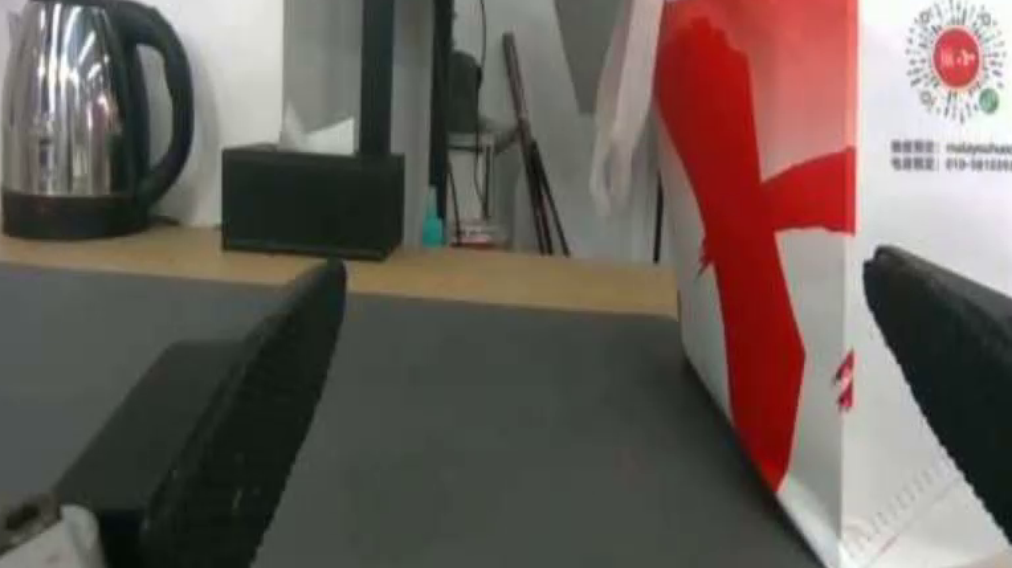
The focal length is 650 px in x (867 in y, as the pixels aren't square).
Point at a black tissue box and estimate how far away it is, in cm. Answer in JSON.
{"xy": [300, 203], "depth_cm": 79.1}
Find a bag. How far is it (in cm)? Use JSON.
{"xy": [901, 31], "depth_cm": 29.8}
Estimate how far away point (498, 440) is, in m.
0.42
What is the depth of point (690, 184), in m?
0.38
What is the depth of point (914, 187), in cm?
29.6
